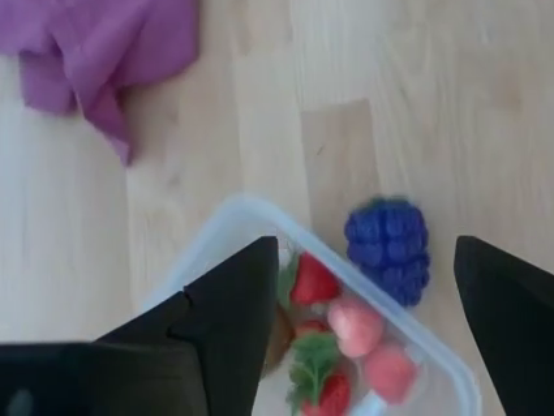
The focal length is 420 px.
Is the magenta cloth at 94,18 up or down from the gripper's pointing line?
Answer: up
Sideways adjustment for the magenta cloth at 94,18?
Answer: left: 18.0 cm
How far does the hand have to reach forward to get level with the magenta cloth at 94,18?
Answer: approx. 22.2 cm
